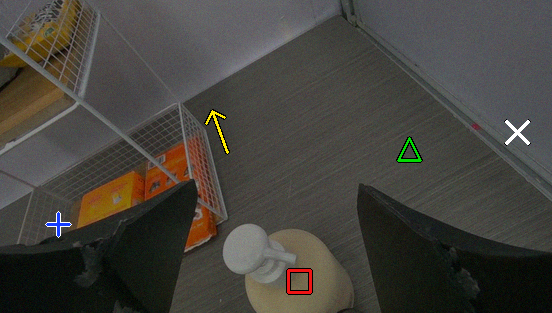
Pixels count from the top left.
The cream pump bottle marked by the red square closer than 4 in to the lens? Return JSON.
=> {"estimate": false}
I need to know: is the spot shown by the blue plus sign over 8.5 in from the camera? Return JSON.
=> {"estimate": true}
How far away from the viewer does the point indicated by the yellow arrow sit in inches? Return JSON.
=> {"estimate_in": 22.2}
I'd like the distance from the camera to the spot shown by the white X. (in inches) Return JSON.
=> {"estimate_in": 12.8}
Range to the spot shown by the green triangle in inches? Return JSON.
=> {"estimate_in": 14.6}
